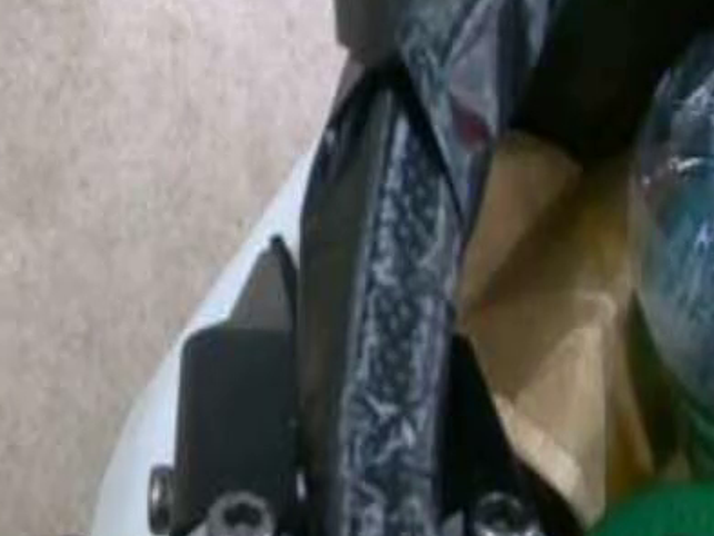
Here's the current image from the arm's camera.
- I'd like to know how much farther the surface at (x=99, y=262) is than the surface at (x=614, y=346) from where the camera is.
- 46.8 cm
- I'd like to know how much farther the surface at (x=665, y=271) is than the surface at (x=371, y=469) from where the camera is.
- 6.9 cm
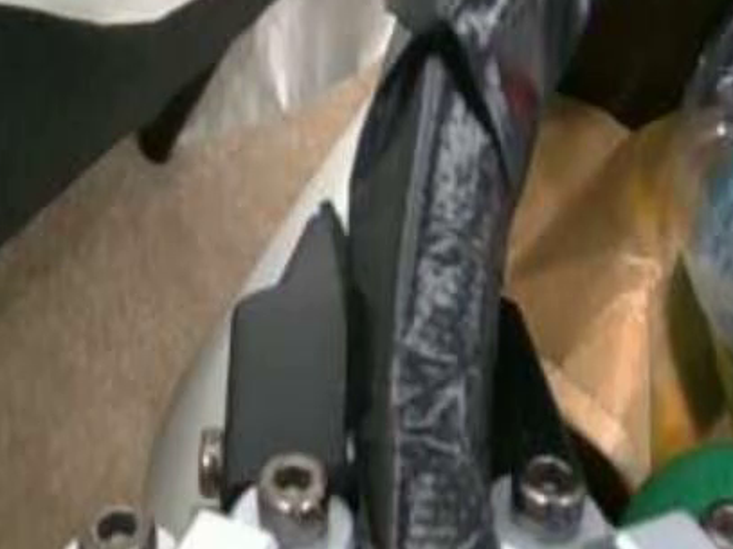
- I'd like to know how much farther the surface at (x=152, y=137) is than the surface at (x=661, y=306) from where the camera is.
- 48.7 cm
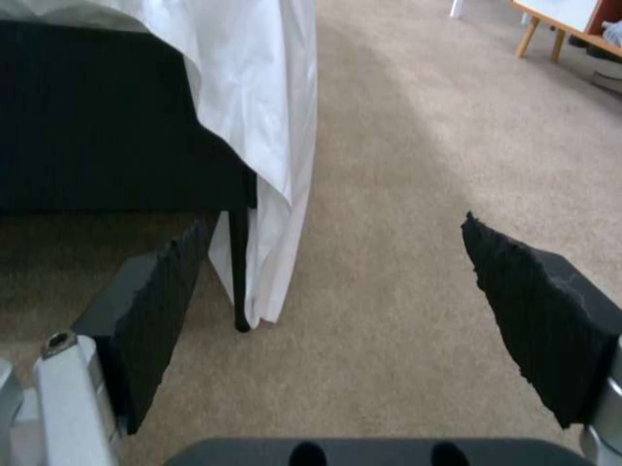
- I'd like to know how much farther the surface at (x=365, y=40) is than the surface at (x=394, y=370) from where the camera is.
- 116.0 cm
